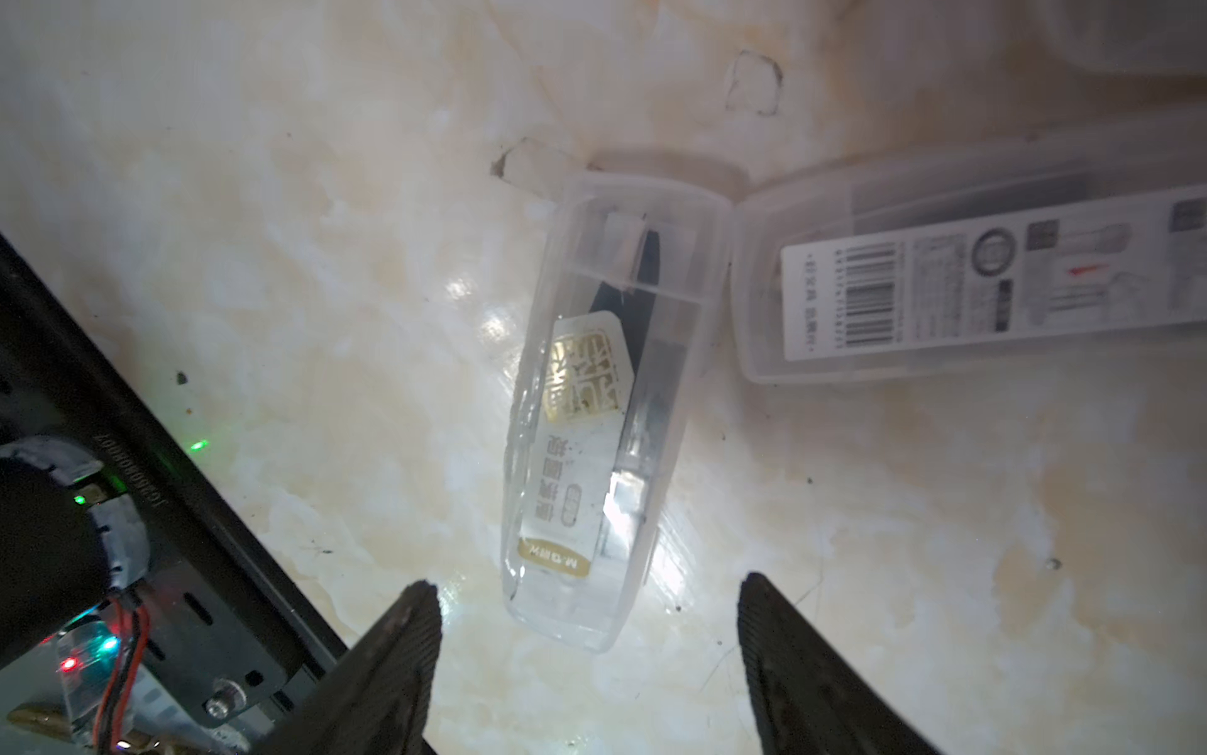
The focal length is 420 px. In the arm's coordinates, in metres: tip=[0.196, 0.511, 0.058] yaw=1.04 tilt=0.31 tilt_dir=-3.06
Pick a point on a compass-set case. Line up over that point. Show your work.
Compass-set case: pixel (602, 418)
Going straight down, the gripper lands at: (609, 530)
Error right in the image ≈ -0.002 m
Error up in the image ≈ 0.033 m
Image right, in the arm's axes = (cos(yaw), sin(yaw)) = (cos(1.04), sin(1.04)) = (0.506, 0.862)
Image up, in the arm's axes = (-sin(yaw), cos(yaw)) = (-0.862, 0.506)
Move = error right × image right + error up × image up = -0.002 × (0.506, 0.862) + 0.033 × (-0.862, 0.506) = (-0.029, 0.015) m
Goal = tip + move = (0.196, 0.511) + (-0.029, 0.015) = (0.167, 0.526) m
Distance to move = √((-0.029)² + 0.015²) = 0.033 m
Already lined up (within 0.02 m)? 0.033 ≥ 0.02, so no
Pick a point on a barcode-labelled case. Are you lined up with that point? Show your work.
Barcode-labelled case: pixel (979, 287)
Going straight down, the gripper lands at: (609, 530)
Error right in the image ≈ 0.078 m
Error up in the image ≈ 0.067 m
Image right, in the arm's axes = (cos(yaw), sin(yaw)) = (cos(1.04), sin(1.04)) = (0.506, 0.862)
Image up, in the arm's axes = (-sin(yaw), cos(yaw)) = (-0.862, 0.506)
Move = error right × image right + error up × image up = 0.078 × (0.506, 0.862) + 0.067 × (-0.862, 0.506) = (-0.018, 0.101) m
Goal = tip + move = (0.196, 0.511) + (-0.018, 0.101) = (0.178, 0.612) m
Distance to move = √((-0.018)² + 0.101²) = 0.103 m
Lined up (within 0.02 m)? 0.103 ≥ 0.02, so no
